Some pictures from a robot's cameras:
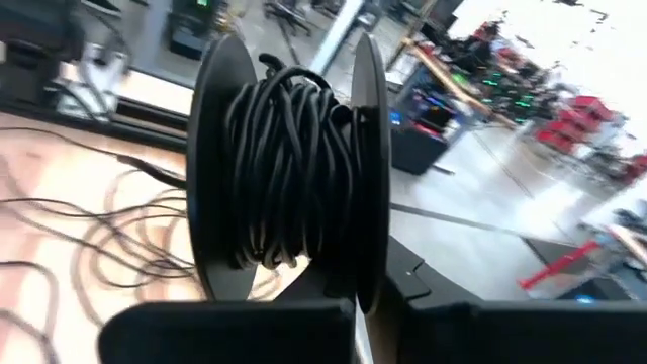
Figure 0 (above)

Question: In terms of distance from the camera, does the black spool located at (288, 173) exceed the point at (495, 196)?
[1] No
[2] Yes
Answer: 1

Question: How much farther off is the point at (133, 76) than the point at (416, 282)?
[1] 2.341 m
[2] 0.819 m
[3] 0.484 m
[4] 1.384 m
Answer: 3

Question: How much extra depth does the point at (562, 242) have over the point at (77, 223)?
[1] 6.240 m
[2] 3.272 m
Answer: 2

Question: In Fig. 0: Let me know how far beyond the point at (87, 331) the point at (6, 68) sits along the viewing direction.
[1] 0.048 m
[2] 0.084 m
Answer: 2

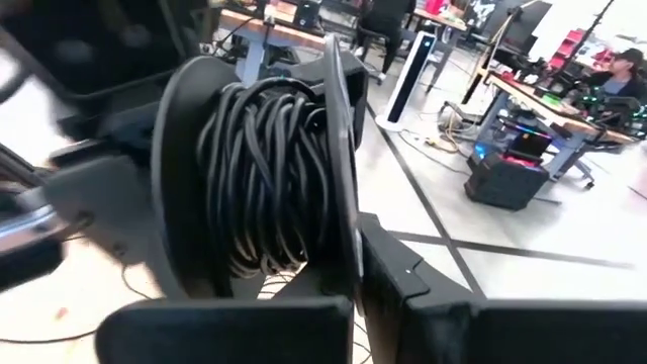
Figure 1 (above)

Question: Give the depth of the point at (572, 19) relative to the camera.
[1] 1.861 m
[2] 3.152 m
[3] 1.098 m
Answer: 2

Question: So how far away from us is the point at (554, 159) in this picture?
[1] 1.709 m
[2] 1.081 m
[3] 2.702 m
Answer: 3

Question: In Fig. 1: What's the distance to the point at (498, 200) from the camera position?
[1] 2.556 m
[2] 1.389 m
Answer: 1

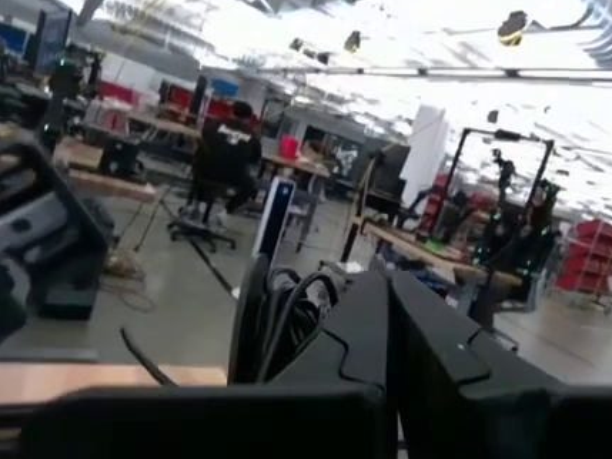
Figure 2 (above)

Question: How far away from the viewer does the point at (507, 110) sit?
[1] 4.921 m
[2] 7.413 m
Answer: 1

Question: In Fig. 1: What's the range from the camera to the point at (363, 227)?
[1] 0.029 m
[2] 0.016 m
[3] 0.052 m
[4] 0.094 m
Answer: 4

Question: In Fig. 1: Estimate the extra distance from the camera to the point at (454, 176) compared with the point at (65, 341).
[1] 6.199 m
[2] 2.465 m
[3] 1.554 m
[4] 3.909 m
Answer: 2

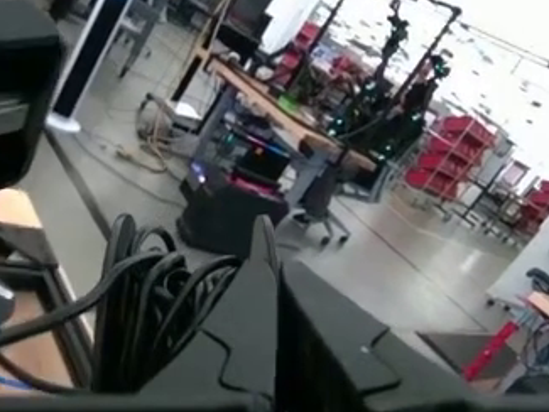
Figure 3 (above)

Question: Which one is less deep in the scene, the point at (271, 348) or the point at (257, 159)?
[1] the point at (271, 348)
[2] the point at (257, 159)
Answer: 1

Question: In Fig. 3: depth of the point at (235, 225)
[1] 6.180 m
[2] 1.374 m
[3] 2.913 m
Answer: 3

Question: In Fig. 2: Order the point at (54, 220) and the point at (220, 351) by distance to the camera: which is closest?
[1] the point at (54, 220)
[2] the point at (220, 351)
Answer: 1

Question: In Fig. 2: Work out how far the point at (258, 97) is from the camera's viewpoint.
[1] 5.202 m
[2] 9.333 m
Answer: 1

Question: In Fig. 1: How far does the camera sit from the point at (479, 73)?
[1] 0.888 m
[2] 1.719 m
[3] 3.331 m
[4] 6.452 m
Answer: 3

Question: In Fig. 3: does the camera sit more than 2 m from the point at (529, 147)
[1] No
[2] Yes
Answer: 2

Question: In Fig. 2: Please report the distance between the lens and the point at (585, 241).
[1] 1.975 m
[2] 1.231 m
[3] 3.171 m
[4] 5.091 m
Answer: 4

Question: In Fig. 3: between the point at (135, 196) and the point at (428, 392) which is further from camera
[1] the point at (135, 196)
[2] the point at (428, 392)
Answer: 1

